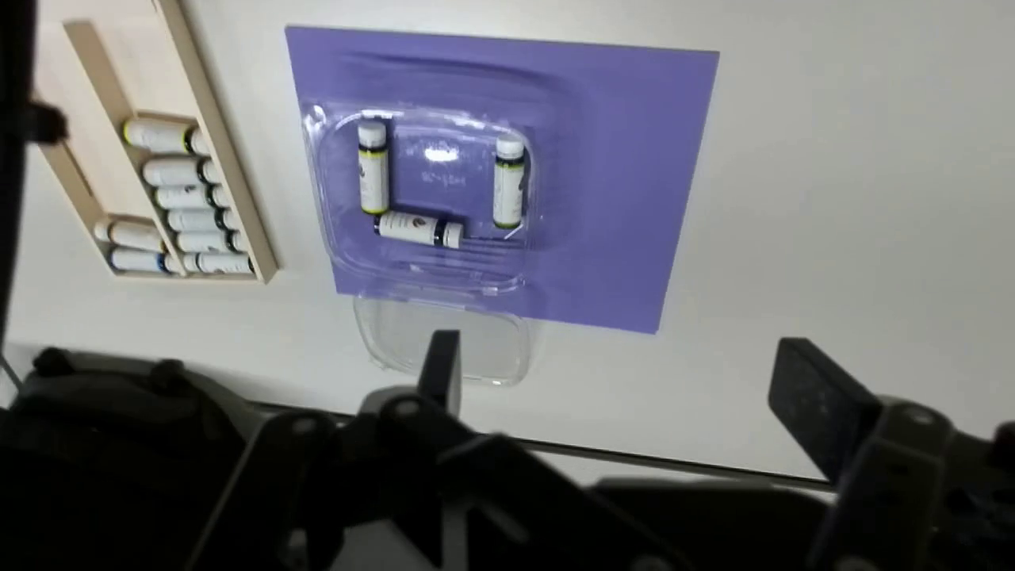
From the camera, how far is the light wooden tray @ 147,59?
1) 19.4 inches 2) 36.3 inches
1
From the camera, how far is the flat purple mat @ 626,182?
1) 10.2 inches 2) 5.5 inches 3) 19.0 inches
3
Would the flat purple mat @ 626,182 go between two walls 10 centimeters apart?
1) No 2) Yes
1
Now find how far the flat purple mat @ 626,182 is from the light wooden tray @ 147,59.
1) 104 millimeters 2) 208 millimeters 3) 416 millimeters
3
